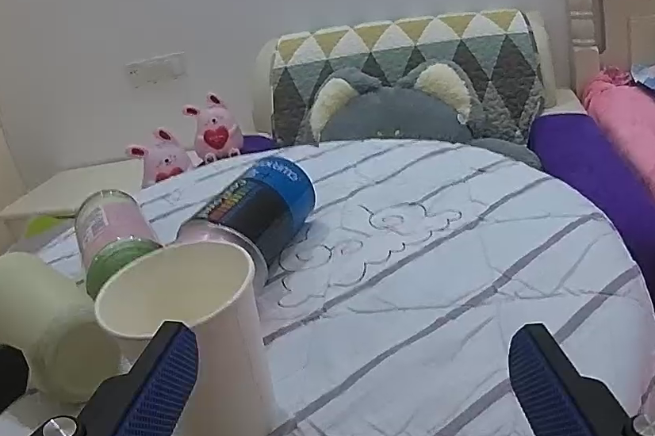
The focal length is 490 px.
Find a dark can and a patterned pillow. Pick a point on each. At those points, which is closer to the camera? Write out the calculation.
Dark can: at (261, 212), depth ≈ 34.4 cm
Patterned pillow: at (489, 44), depth ≈ 107.2 cm
Depths: 34.4 < 107.2
Answer: dark can
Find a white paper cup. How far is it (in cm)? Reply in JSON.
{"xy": [194, 284], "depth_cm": 22.3}
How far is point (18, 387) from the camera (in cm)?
12.2
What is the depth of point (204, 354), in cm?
17.4
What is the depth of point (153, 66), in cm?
146.2
